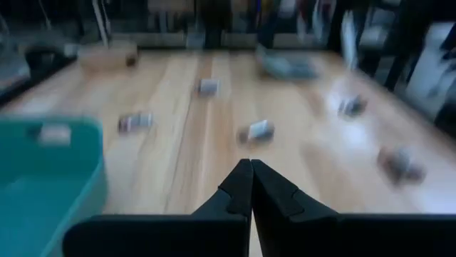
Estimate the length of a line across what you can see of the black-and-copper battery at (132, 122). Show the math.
True span ≈ 5.0 cm
Endpoints: (118, 124), (152, 120)
Span in the image = √((152 - 118)² + (124 - 120)²) = 34 px
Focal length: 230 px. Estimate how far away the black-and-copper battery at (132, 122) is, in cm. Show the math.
Depth = focal length · true span / span in the image = 230 · 5.0 / 34 = 33.8 cm
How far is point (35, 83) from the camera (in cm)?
48.2
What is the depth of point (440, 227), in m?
0.04
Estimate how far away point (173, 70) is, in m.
0.57
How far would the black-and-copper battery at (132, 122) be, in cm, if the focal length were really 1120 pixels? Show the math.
Depth = focal length · true span / span in the image = 1120 · 5.0 / 34 = 164.7 cm
